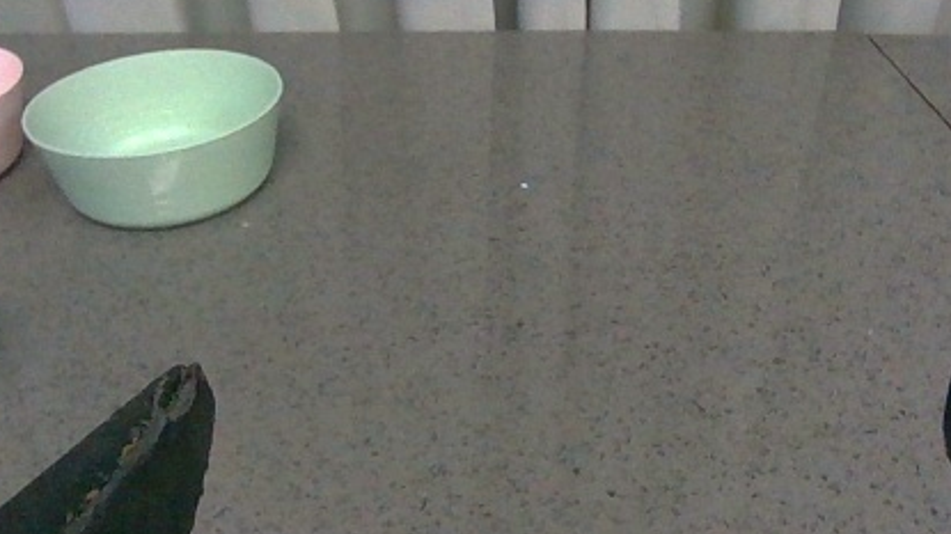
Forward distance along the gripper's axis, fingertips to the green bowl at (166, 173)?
About 26 cm.
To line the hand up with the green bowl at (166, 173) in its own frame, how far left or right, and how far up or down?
Shift 14 cm left and 12 cm down.
